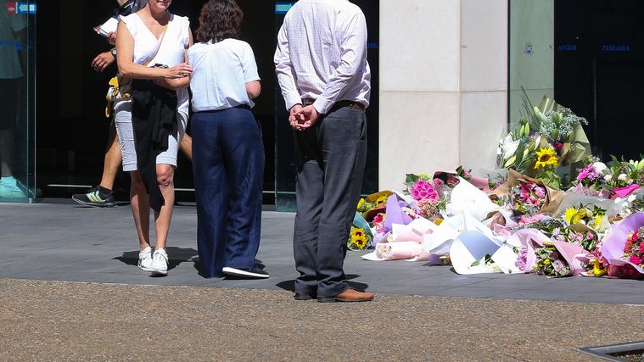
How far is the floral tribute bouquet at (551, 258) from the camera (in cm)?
1723.4
